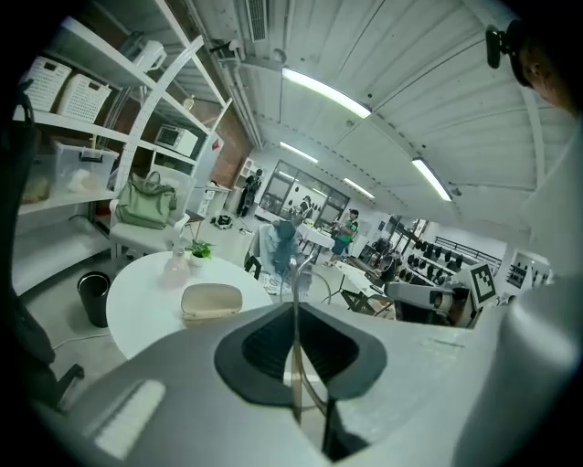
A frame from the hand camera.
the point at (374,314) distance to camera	1308 millimetres.
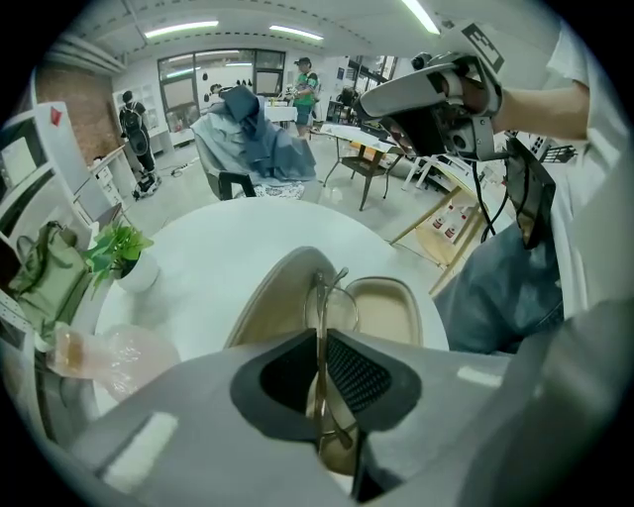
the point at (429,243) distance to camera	864 millimetres.
